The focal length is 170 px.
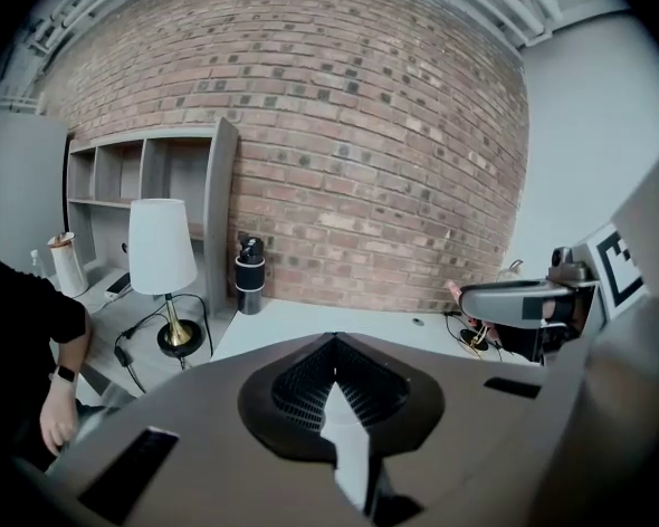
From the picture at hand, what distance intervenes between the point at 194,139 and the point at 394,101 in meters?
0.63

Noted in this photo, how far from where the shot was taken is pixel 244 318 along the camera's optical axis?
50.3 cm

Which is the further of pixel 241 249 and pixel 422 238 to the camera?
pixel 422 238

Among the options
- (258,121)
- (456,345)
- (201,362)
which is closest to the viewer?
(201,362)

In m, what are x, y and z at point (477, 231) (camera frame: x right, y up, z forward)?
(0.691, 0.141, 0.626)

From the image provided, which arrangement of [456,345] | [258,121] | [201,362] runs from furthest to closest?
[456,345] → [258,121] → [201,362]

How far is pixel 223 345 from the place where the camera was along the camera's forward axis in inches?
15.38

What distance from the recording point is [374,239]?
1.939ft

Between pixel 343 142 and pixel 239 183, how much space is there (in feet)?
1.18

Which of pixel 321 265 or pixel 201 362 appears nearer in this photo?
pixel 201 362

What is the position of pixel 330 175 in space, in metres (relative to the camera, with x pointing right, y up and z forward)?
(0.001, 0.278, 0.495)

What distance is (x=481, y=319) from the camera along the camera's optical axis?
0.399 feet

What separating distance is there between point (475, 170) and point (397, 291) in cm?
63.4

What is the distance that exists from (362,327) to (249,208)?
573 millimetres

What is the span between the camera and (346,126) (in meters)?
0.44

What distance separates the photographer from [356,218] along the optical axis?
0.56 m

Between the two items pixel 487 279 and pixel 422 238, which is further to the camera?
pixel 487 279

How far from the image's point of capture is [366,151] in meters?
0.47

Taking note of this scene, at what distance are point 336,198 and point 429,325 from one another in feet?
2.20

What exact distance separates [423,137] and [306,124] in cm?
41.2

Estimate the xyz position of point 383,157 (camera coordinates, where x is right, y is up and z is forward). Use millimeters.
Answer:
(180, 350, 485)

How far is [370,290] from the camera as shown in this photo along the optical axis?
2.206 ft

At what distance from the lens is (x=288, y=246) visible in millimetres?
570
